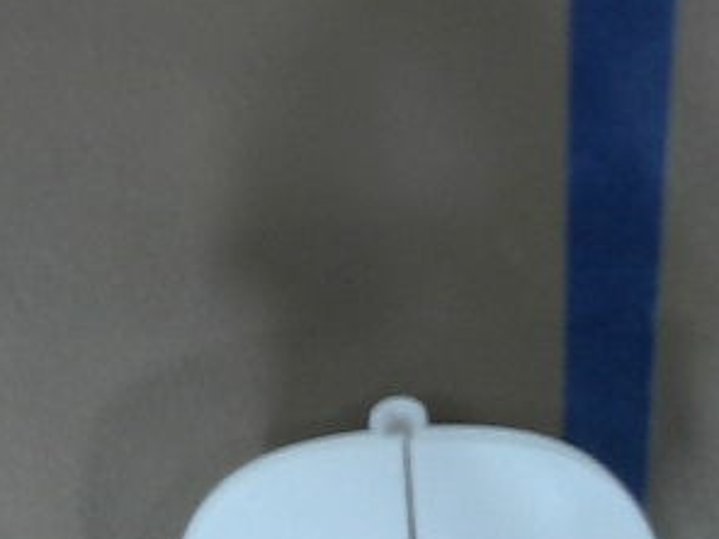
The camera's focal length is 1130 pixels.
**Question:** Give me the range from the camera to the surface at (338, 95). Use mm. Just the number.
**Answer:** 110

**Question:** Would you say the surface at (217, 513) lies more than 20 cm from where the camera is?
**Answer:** No

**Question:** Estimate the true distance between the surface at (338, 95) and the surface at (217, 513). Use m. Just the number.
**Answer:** 0.046

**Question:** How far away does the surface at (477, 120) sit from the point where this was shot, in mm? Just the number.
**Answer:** 112

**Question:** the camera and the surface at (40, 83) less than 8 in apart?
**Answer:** Yes

